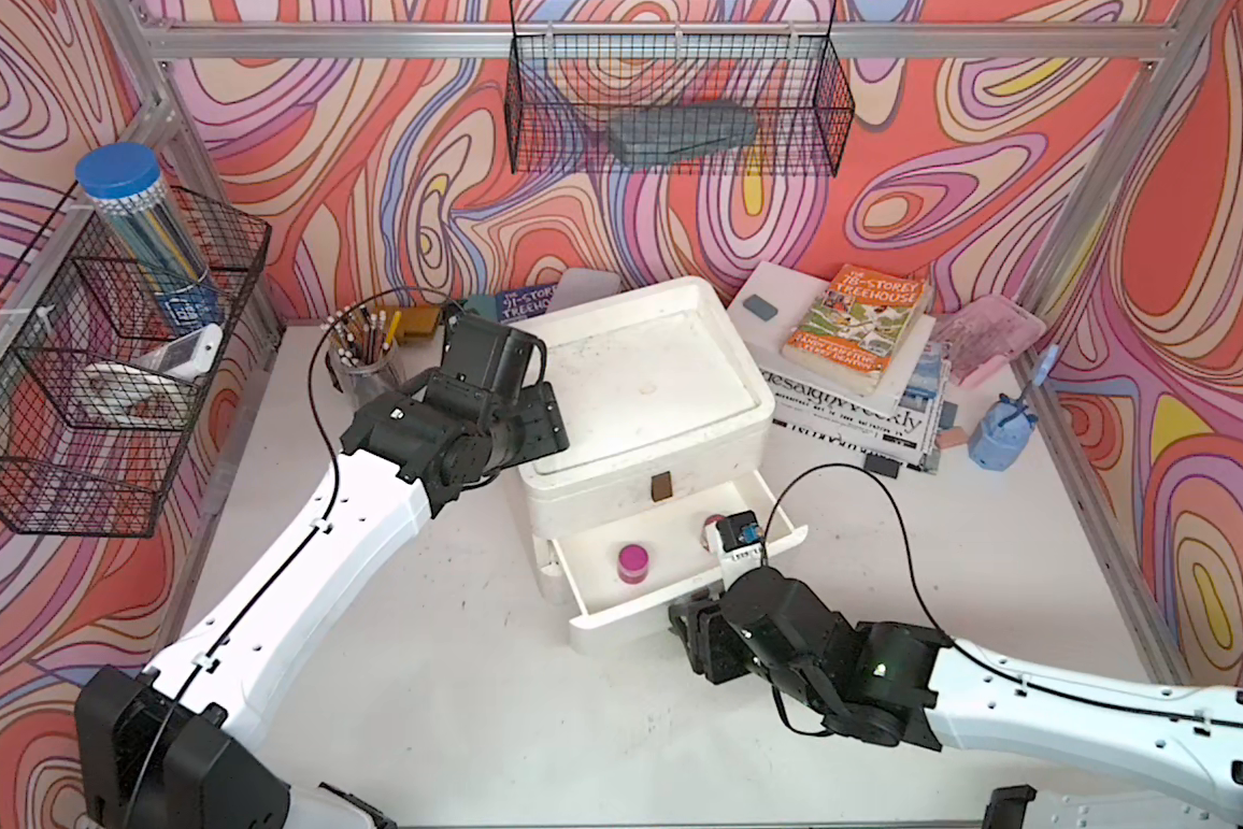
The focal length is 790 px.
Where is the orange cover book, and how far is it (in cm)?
(856, 325), 105.0 cm
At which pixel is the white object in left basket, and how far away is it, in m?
(155, 387), 0.721 m
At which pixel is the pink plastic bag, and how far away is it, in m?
(975, 337), 1.193 m
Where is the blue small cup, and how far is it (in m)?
(1000, 427), 1.002 m
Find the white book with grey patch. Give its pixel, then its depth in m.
(767, 306), 1.117 m
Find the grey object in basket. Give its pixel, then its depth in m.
(694, 125), 1.019 m
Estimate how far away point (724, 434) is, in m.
0.788
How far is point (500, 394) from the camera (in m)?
0.607
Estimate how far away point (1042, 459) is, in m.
1.072
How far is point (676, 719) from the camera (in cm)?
85.1
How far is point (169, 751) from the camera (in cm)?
39.6
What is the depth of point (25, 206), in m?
0.746
